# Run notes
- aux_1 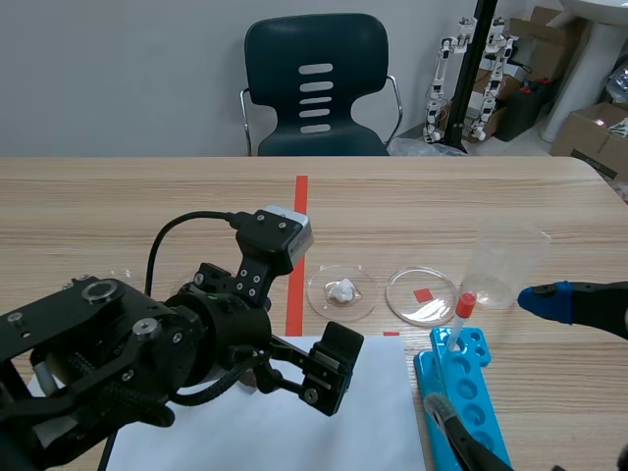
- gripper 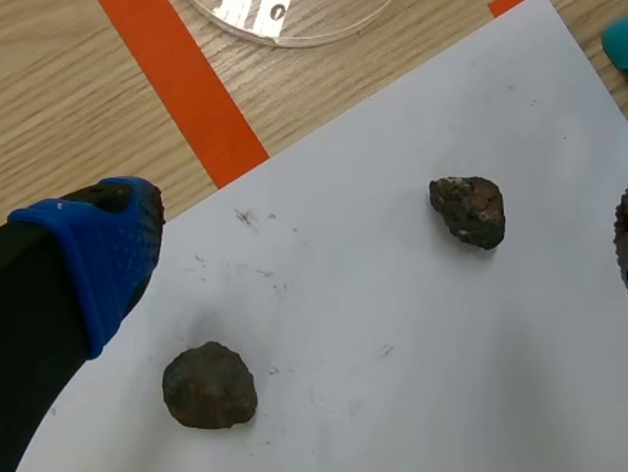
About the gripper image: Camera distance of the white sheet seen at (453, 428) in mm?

Approx. 187 mm.

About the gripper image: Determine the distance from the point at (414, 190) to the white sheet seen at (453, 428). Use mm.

Approx. 80 mm.

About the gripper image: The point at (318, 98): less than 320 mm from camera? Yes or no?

Yes.

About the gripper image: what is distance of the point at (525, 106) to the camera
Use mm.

Approx. 196 mm.

